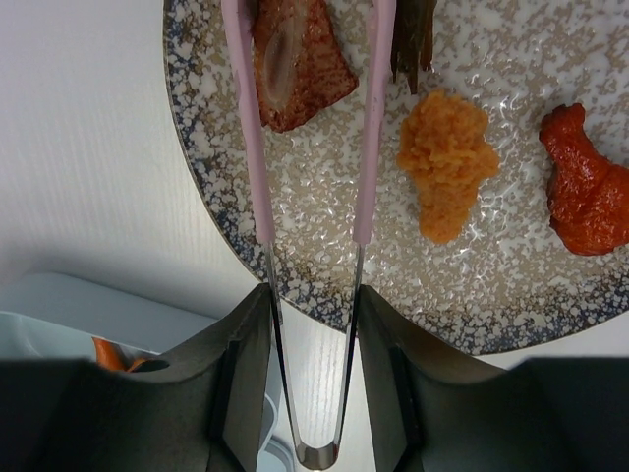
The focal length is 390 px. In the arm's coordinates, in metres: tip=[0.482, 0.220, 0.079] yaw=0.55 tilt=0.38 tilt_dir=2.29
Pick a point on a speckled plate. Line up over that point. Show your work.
Speckled plate: pixel (324, 197)
Going straight down, the gripper lands at: (322, 223)
Gap right in the image ≈ 0.001 m
Gap up in the image ≈ 0.015 m
Image right, in the arm's axes = (cos(yaw), sin(yaw)) = (cos(0.55), sin(0.55)) = (0.853, 0.523)
Image up, in the arm's axes = (-sin(yaw), cos(yaw)) = (-0.523, 0.853)
Move = gap right · image right + gap up · image up = 0.001 · (0.853, 0.523) + 0.015 · (-0.523, 0.853) = (-0.007, 0.013) m
Goal = tip + move = (0.482, 0.220) + (-0.007, 0.013) = (0.475, 0.233) m
Length of the move = √((-0.007)² + 0.013²) = 0.015 m
Already lined up (within 0.02 m)? 0.015 < 0.02, so yes
